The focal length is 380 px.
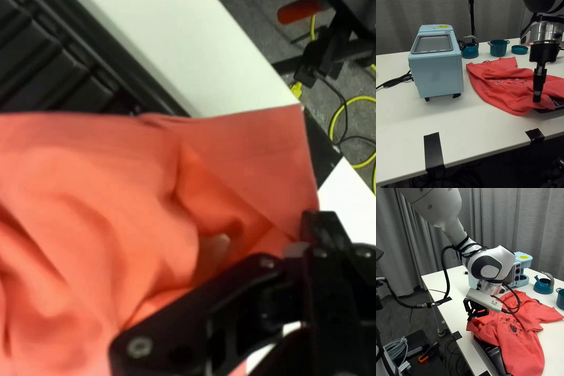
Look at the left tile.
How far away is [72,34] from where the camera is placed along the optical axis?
17.7cm

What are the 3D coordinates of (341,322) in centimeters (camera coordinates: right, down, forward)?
(3.5, 3.1, 8.3)

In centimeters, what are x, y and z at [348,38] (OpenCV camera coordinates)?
(13.5, -12.5, 30.5)

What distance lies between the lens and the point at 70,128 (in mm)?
182

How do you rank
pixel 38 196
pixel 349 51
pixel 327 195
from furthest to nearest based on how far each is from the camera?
pixel 349 51 > pixel 327 195 > pixel 38 196

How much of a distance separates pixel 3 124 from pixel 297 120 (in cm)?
12.9

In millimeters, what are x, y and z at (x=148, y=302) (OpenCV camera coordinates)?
(-19, 55, 190)

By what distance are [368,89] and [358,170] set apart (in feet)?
0.871

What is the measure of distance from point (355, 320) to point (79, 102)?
17.0 cm

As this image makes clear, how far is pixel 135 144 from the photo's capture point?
0.602 ft

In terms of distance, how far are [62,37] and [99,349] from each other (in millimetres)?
149

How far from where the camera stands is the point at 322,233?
0.137m

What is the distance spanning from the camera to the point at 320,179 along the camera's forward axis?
0.259m

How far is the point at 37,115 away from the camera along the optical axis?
0.184 meters

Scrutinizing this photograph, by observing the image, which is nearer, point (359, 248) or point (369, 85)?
point (359, 248)

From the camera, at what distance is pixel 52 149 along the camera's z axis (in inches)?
6.95

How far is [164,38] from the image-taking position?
0.215m

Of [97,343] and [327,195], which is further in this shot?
[327,195]

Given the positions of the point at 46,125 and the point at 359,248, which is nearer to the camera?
the point at 359,248

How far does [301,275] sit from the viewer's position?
0.117 m

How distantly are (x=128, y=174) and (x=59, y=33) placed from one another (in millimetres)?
79

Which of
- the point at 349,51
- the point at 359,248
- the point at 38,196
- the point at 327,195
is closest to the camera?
the point at 359,248

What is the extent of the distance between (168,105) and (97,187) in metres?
0.053
